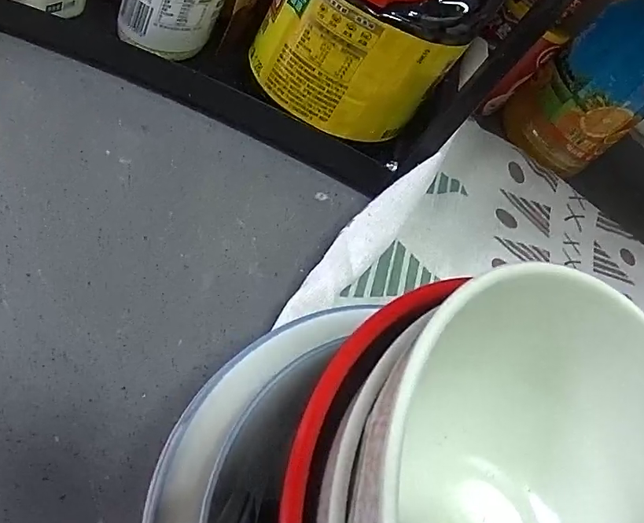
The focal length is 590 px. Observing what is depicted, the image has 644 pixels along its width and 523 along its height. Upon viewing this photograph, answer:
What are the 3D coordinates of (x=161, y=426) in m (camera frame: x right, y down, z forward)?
(-0.062, 0.062, 0.213)

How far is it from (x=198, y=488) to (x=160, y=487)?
11 millimetres

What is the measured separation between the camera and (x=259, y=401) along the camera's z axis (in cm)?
18.0

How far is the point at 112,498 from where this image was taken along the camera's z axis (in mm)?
190

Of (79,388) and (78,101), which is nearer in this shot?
(79,388)

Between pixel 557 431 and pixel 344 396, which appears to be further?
pixel 557 431

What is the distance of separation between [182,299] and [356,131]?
123 millimetres

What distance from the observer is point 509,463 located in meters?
0.190

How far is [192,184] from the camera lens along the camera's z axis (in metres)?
0.279

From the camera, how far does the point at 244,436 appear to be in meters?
0.171

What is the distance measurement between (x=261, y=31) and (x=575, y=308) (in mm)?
214

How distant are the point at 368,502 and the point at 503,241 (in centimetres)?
28.4

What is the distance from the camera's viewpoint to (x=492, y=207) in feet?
1.202

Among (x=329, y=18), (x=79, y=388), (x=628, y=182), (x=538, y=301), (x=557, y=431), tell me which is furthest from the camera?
(x=628, y=182)

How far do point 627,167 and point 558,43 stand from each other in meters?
0.155

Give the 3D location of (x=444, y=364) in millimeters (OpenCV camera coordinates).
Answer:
(37, 30, 172)

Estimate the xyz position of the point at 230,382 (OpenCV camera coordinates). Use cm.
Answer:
(-2.9, 3.8, 18.1)

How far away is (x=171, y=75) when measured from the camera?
0.952ft

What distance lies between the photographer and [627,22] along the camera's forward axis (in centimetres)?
32.6

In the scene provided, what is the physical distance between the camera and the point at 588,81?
0.361 m

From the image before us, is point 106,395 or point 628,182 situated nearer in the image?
point 106,395

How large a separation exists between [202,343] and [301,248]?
7.4 cm

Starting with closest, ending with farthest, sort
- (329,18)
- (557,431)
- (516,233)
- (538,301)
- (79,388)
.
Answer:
(538,301) < (557,431) < (79,388) < (329,18) < (516,233)
